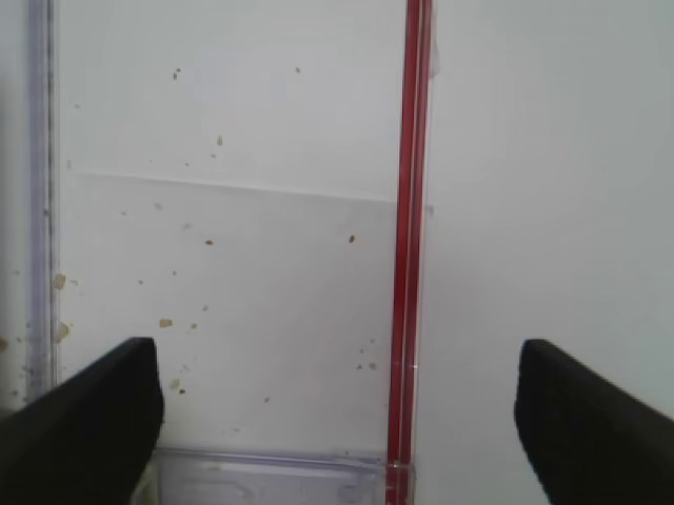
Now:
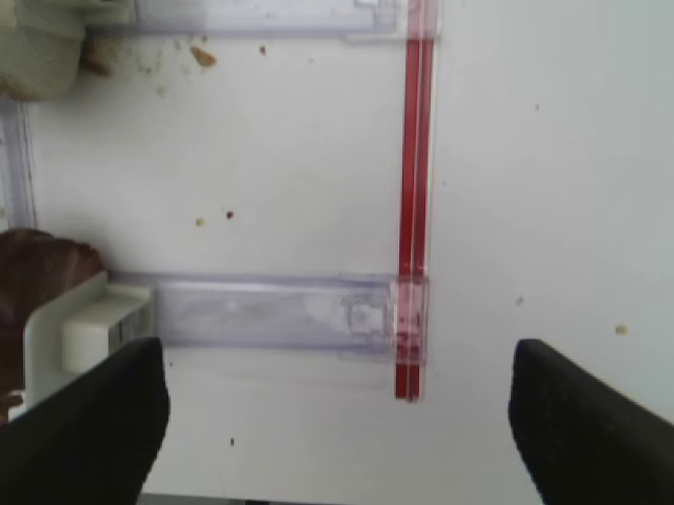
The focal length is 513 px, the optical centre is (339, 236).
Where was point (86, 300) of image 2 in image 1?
out of view
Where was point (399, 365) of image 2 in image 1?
out of view
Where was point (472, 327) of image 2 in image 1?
out of view
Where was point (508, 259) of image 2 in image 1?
out of view
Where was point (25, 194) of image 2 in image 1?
out of view
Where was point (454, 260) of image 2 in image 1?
out of view
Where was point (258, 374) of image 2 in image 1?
out of view
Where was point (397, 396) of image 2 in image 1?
out of view
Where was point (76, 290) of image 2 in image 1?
out of view
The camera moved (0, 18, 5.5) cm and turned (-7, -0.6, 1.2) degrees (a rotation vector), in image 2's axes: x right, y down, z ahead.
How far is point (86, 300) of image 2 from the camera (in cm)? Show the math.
Same point in image 1: out of view, so can't triangulate
Depth ~ 19.6 cm
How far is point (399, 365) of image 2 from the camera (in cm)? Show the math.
Same point in image 1: out of view, so can't triangulate
Depth ~ 22.1 cm
